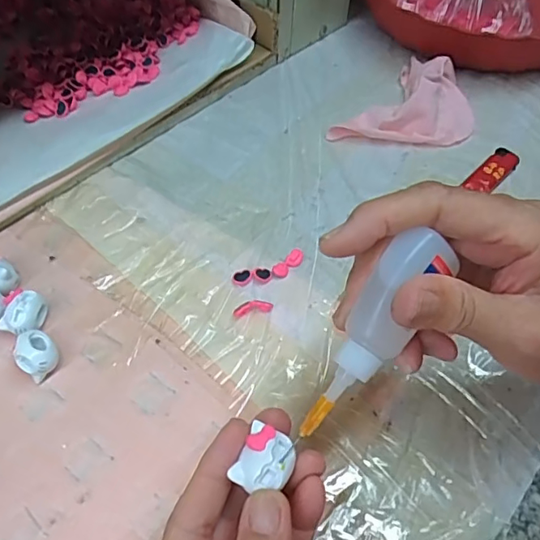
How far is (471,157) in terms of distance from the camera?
1.316ft

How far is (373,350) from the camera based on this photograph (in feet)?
0.65

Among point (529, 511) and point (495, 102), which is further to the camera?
point (495, 102)

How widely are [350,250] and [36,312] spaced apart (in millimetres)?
194

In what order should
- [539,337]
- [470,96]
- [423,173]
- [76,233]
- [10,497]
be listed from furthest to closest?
[470,96]
[423,173]
[76,233]
[10,497]
[539,337]

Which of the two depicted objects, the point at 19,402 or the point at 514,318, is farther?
the point at 19,402

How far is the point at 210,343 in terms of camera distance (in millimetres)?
302

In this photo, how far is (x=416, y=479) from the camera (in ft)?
0.86

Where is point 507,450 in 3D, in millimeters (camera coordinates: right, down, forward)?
(124, 94, 274)

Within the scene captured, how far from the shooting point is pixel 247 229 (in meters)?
0.35

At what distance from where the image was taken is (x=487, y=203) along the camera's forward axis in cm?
19.1

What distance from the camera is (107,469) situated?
260mm

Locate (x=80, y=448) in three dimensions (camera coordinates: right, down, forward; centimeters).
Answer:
(-9.6, 9.1, 26.6)

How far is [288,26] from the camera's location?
0.46 metres

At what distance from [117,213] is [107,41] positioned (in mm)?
175

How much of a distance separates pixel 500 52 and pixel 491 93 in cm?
3.3

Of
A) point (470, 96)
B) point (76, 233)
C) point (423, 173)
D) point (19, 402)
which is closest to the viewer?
point (19, 402)

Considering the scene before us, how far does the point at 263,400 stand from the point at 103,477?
0.289 feet

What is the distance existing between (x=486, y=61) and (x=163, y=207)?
311mm

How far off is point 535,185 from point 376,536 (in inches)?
11.11

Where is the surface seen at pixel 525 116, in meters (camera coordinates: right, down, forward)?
(0.215, -0.129, 0.440)

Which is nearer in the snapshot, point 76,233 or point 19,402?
point 19,402

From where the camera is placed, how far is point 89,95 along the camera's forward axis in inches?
16.25
